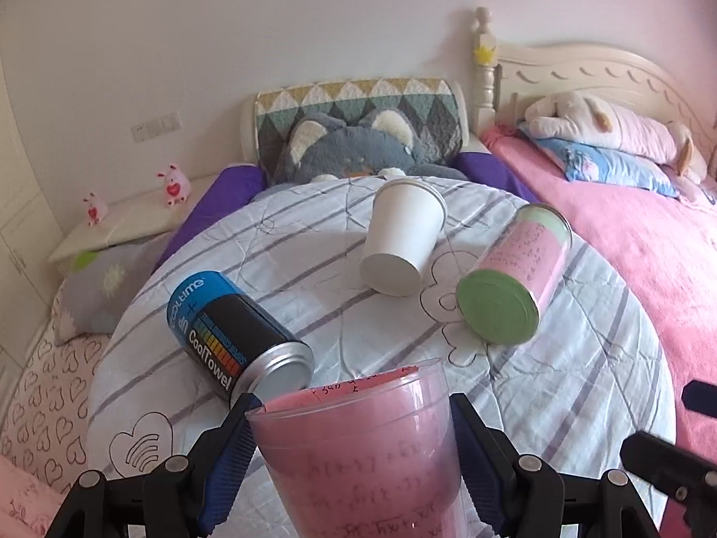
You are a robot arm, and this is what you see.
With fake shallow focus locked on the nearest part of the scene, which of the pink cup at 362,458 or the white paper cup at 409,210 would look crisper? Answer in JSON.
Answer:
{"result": "the pink cup"}
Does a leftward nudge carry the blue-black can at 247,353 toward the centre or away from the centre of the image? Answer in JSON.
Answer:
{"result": "away from the centre"}
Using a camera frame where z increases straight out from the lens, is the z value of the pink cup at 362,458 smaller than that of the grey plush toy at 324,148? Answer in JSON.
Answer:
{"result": "yes"}
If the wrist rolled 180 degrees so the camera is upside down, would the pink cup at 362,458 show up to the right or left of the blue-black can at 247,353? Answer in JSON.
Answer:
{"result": "left"}
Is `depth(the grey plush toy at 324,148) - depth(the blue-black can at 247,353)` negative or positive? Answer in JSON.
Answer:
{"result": "positive"}
